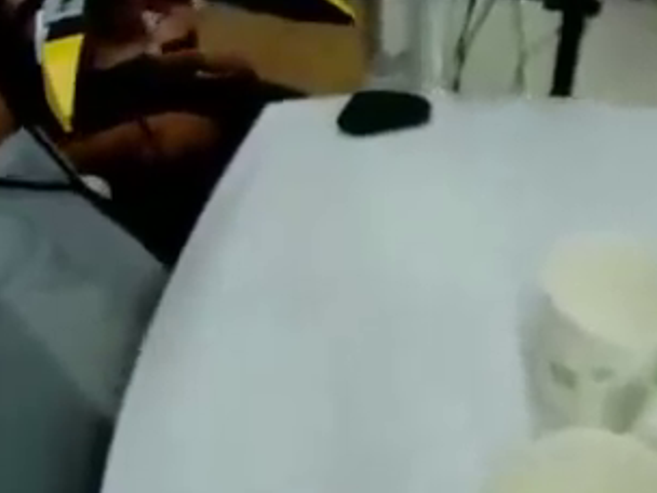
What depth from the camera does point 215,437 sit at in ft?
0.783

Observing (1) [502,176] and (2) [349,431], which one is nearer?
(2) [349,431]

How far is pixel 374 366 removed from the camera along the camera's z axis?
0.255m

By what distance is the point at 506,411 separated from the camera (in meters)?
0.215

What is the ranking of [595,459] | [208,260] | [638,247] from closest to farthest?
[595,459], [638,247], [208,260]

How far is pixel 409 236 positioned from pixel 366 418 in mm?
148

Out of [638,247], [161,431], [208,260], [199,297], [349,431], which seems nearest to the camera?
[638,247]

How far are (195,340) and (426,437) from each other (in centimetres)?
16.5

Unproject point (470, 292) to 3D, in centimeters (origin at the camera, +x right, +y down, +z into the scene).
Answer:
(9.1, 2.9, 28.4)

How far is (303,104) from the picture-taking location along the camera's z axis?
55.8 cm

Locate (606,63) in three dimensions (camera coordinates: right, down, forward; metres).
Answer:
(1.875, -1.440, 2.736)

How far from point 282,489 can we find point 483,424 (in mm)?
111

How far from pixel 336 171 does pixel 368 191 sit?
0.159 ft

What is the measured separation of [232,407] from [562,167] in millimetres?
344

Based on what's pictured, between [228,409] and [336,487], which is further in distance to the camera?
[228,409]

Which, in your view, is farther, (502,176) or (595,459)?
(502,176)

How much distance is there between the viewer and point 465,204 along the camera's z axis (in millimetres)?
356

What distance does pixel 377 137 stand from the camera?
18.18 inches

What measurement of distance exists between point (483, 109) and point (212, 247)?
330 mm

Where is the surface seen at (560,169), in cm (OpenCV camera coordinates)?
(20.7, -7.7, 38.0)

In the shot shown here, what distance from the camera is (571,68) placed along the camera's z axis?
590 mm

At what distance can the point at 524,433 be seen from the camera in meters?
0.204

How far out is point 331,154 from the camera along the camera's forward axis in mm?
446
